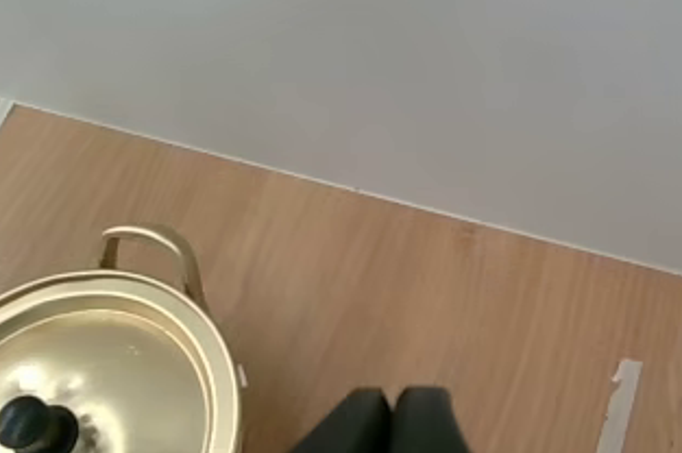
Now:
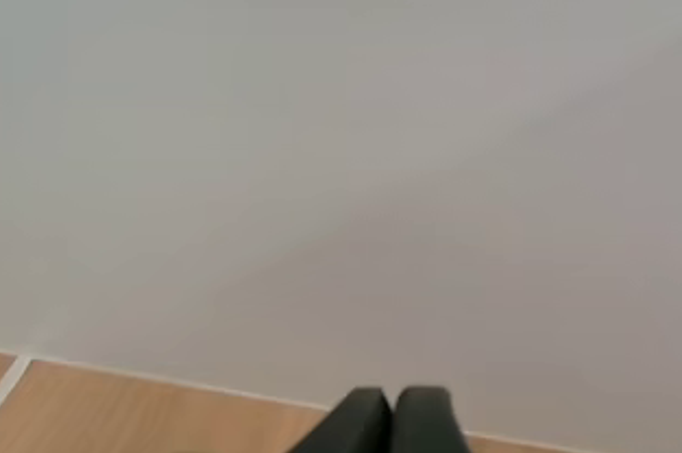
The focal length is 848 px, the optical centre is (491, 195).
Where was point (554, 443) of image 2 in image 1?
[549, 235]
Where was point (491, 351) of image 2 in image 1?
[479, 136]
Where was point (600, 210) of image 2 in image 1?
out of view
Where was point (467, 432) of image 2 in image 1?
[458, 214]
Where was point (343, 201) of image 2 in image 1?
out of view
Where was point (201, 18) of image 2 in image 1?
out of view
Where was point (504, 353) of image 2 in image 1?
[494, 139]
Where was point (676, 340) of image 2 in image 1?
out of view
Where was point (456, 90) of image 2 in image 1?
out of view
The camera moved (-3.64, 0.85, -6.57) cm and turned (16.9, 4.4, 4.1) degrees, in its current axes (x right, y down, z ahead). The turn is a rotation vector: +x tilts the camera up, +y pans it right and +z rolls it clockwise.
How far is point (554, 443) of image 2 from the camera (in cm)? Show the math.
Same point in image 1: (549, 235)
Lens distortion: small
Corrected for the turn = (549, 235) rotated by (-16.9, -4.4, -4.1) degrees = (497, 494)
Shift in x = 497 − 554 = -57 px
Pixels from centre = 497 − 491 = 6 px
Depth = (focal length × move right − pixels from centre × move ahead) ÷ shift = (848 × (-3.64) − 6 × (-6.57)) ÷ (-57) = (-3086.72 − (-39.42)) ÷ (-57) = -3047.3 ÷ (-57) = 53.5 cm
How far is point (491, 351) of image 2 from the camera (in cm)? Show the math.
Same point in image 1: (479, 136)
Lens distortion: small
Corrected for the turn = (479, 136) rotated by (-16.9, -4.4, -4.1) degrees = (417, 393)
Shift in x = 417 − 491 = -74 px
Pixels from centre = 417 − 491 = -74 px
Depth = (focal length × move right − pixels from centre × move ahead) ÷ shift = (848 × (-3.64) − (-74) × (-6.57)) ÷ (-74) = (-3086.72 − 486.18) ÷ (-74) = -3572.9 ÷ (-74) = 48.3 cm
